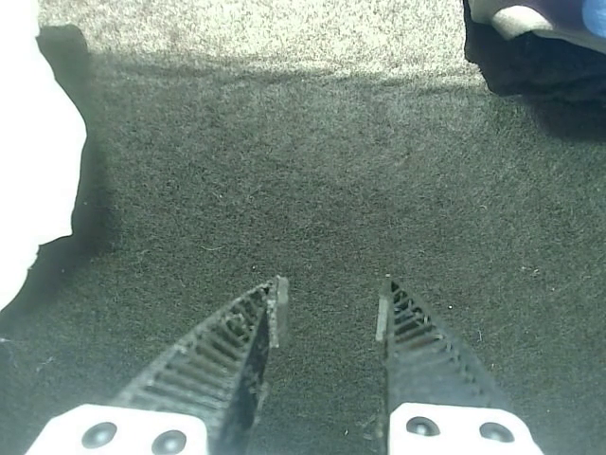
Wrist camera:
> How much deeper does the surface at (x=311, y=294) sit in the image than the blue shirt seen at (x=540, y=18)? (in cm)
approximately 5.0 centimeters
> Say the depth of the white shirt seen at (x=34, y=162). (in cm)
approximately 19.2 centimeters
> How far does the camera sit from the surface at (x=308, y=123)? (in cm)
approximately 19.4 centimeters
